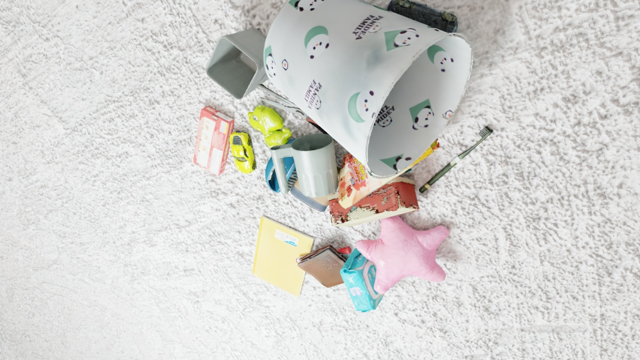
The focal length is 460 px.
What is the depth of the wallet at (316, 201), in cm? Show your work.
Edge pixels: (290, 188), (336, 196)
Actual size ≈ 10.0 cm
Size in pixels = sqrt((336 - 290)^2 + (196 - 188)^2) = 47 px
Depth = focal length * actual size / size in pixels = 460 * 10.0 / 47 = 97.9 cm
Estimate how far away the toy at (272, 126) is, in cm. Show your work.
Edge pixels: (255, 106), (285, 143)
Actual size ≈ 10.0 cm
Size in pixels = sqrt((285 - 255)^2 + (143 - 106)^2) = 48 px
Depth = focal length * actual size / size in pixels = 460 * 10.0 / 48 = 95.8 cm
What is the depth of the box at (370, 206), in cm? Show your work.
Edge pixels: (329, 213), (415, 192)
Actual size ≈ 17.5 cm
Size in pixels = sqrt((415 - 329)^2 + (213 - 192)^2) = 89 px
Depth = focal length * actual size / size in pixels = 460 * 17.5 / 89 = 90.4 cm
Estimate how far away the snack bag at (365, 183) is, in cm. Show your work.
Edge pixels: (338, 202), (437, 140)
Actual size ≈ 21.7 cm
Size in pixels = sqrt((437 - 338)^2 + (202 - 140)^2) = 117 px
Depth = focal length * actual size / size in pixels = 460 * 21.7 / 117 = 85.3 cm
